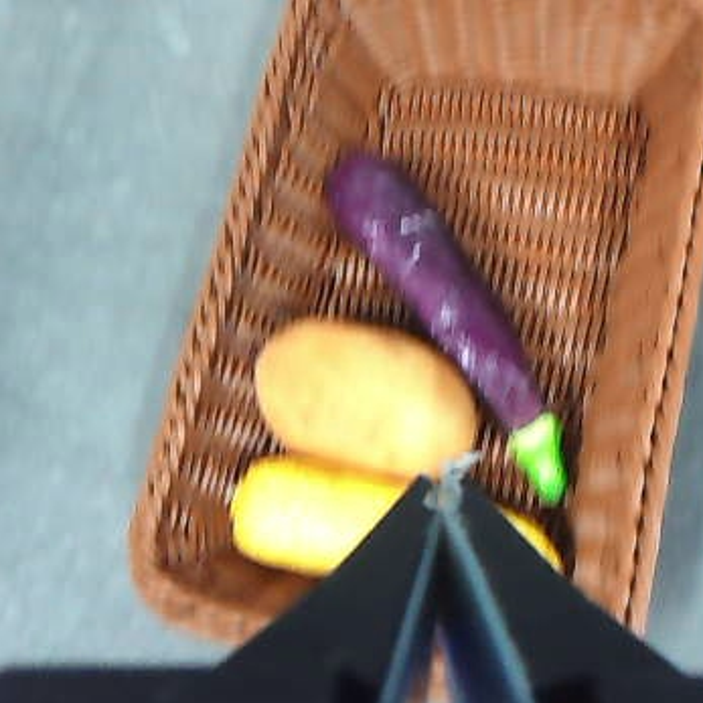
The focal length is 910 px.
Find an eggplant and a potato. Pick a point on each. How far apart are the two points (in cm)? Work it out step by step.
Eggplant: pixel (381, 209), depth ≈ 37.8 cm
Potato: pixel (353, 394), depth ≈ 34.1 cm
Offset in the image plane ≈ 7.4 cm
Depth offset = 37.8 - 34.1 = 3.7 cm
Straight-line distance = √(offset in the image plane² + depth offset²) = √(7.4² + 3.7²) = 8.3 cm
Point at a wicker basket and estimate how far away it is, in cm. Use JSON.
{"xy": [552, 98], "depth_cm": 43.3}
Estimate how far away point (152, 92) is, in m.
0.47
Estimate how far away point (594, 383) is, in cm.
39.2
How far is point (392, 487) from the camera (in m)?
0.35
